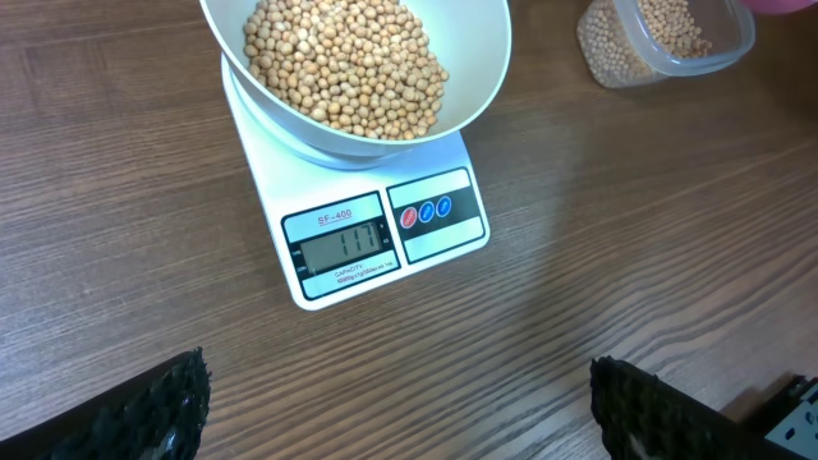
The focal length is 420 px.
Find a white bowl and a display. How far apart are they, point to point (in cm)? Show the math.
White bowl: at (467, 24), depth ≈ 26.5 cm
Display: at (341, 247), depth ≈ 26.9 cm
Difference in the image plane ≈ 16.4 cm
Depth difference = 26.9 - 26.5 = 0.4 cm
Straight-line distance = √(difference in the image plane² + depth difference²) = √(16.4² + 0.4²) = 16.4 cm
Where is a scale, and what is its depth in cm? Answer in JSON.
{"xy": [376, 217], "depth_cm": 27.9}
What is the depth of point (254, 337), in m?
0.26
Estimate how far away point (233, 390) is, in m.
0.25
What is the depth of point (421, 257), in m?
0.29
